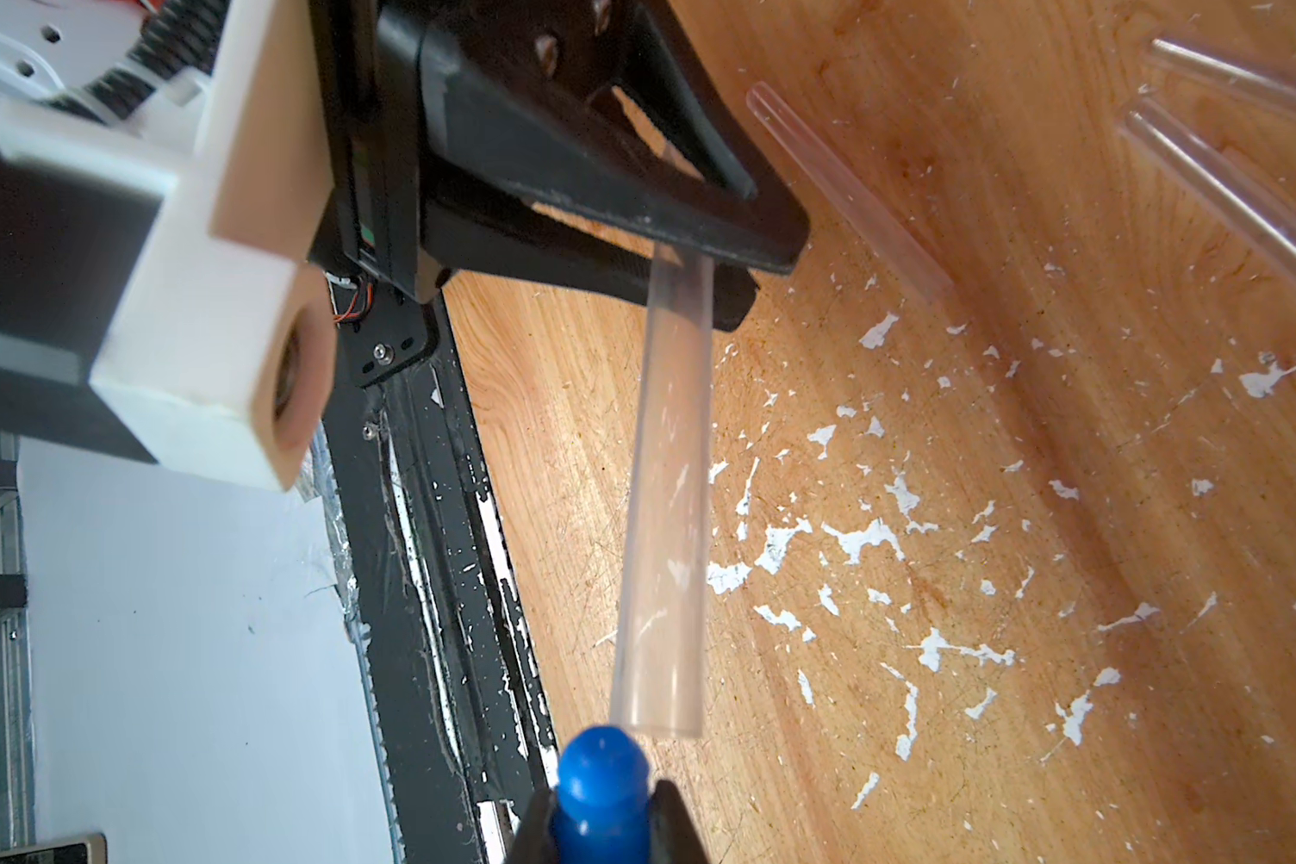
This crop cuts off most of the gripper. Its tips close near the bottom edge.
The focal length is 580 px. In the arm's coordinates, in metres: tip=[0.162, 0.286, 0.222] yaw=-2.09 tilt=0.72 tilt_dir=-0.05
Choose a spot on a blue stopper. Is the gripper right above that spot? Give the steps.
Blue stopper: at (602, 826)
Where the gripper would land: (609, 815)
Offset right in the image: about 0.004 m
Offset up in the image: about 0.002 m
Image right, in the arm's axes = (cos(yaw), sin(yaw)) = (cos(-2.09), sin(-2.09)) = (-0.496, -0.868)
Image up, in the arm's axes = (-sin(yaw), cos(yaw)) = (0.868, -0.496)
Move = offset right * image right + offset up * image up = 0.004 * (-0.496, -0.868) + 0.002 * (0.868, -0.496) = (0.000, -0.004) m
Goal = tip + move = (0.162, 0.286) + (0.000, -0.004) = (0.162, 0.282) m
Length of the move = sqrt(0.000^2 + (-0.004)^2) = 0.004 m
Lined up (within 0.02 m)? 0.004 < 0.02, so yes
